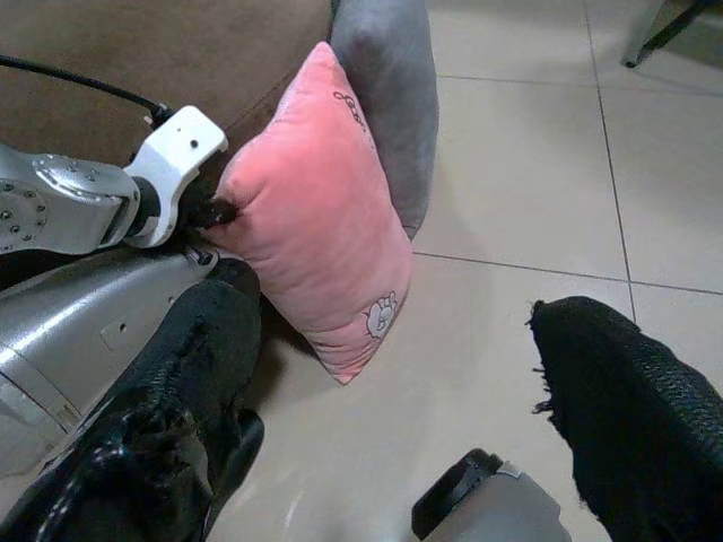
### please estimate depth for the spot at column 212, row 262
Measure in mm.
425 mm

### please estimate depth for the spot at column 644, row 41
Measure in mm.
1033 mm

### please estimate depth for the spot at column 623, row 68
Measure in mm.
1084 mm

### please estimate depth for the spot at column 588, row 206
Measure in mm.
851 mm

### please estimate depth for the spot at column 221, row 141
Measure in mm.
369 mm

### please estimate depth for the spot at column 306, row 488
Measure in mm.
622 mm

